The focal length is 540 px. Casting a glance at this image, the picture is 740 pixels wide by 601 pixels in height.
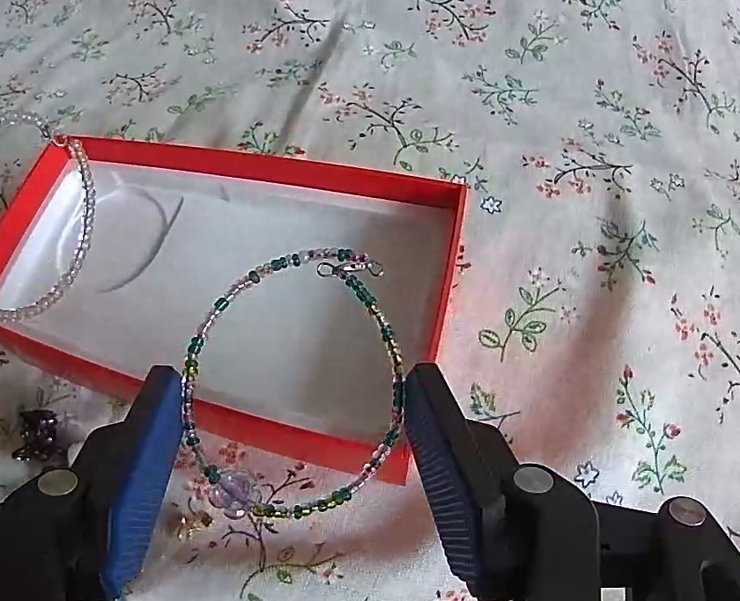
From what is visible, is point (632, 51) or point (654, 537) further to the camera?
point (632, 51)

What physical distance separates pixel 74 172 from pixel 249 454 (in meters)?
0.14

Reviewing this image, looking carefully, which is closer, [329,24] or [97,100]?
[97,100]

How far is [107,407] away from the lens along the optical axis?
20.3 cm

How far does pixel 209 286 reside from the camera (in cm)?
18.7

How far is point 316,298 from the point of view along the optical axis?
0.18 metres

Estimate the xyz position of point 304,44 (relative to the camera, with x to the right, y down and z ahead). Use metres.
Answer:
(-0.039, -0.163, 0.318)

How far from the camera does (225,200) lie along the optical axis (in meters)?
0.20

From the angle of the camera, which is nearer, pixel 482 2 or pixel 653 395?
pixel 653 395

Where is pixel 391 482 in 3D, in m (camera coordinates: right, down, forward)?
(0.009, 0.064, 0.184)

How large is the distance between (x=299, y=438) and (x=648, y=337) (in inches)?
5.80

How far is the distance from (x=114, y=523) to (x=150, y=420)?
0.093 feet

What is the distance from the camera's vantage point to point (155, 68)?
0.32 meters

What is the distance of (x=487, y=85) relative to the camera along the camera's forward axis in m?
0.29

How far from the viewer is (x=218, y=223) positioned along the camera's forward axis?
0.652 ft

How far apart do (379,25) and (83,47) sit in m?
0.22

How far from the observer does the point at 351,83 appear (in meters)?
0.29

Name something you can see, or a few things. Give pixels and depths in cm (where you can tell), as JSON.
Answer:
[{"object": "small gold earring", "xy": [192, 523], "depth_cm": 17.7}, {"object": "clear beaded bracelet", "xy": [82, 201]}, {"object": "black clip", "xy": [39, 435], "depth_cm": 18.0}, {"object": "red box", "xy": [293, 179], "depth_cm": 19.2}]
